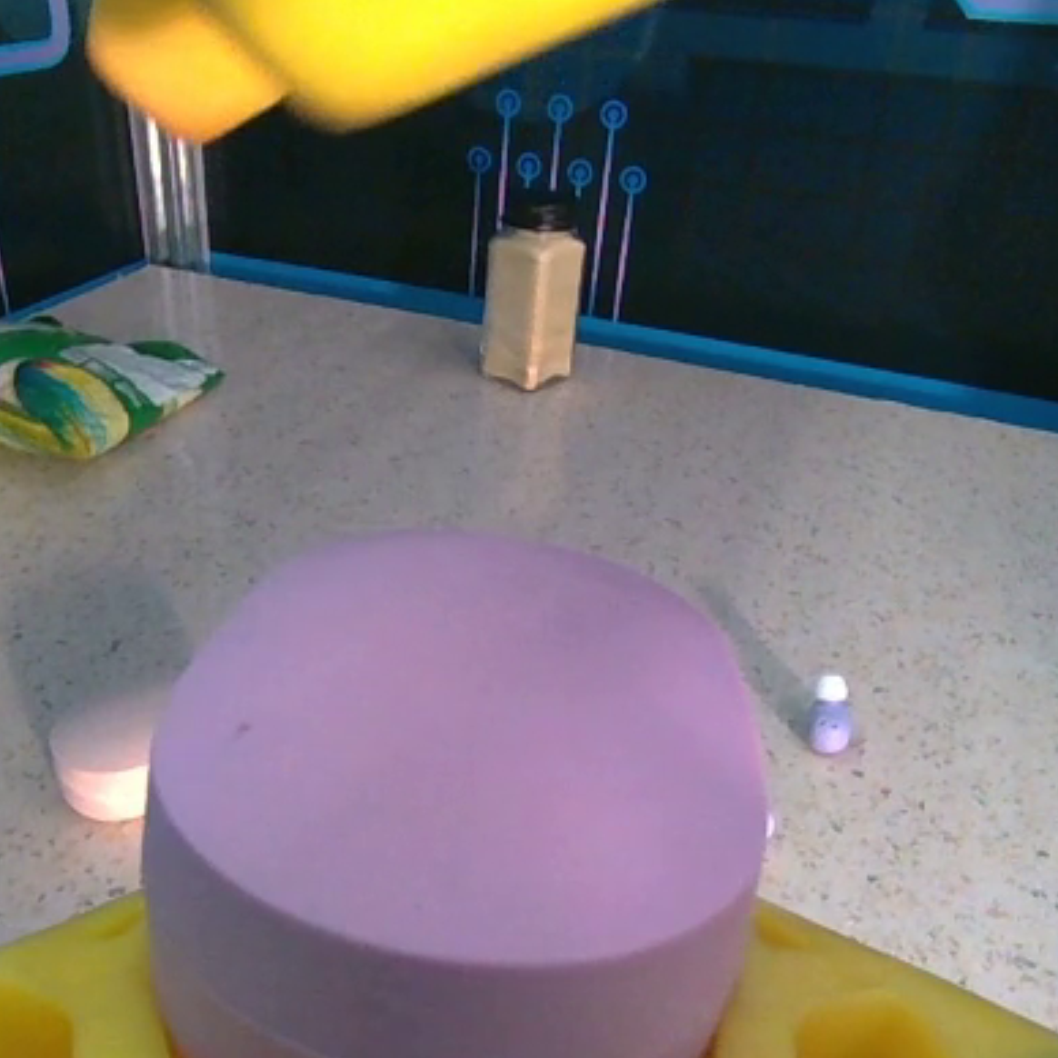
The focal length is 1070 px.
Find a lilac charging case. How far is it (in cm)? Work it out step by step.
Location: (456, 838)
Endpoints: (145, 834), (750, 920)
Size in pixels = sqrt((750 - 145)^2 + (920 - 834)^2) = 611 px
Physical size: about 3.5 cm
Depth = focal length * physical size / size in pixels = 1070 * 3.5 / 611 = 6.1 cm
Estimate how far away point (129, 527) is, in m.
0.476
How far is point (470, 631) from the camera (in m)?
0.072
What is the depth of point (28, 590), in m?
0.432
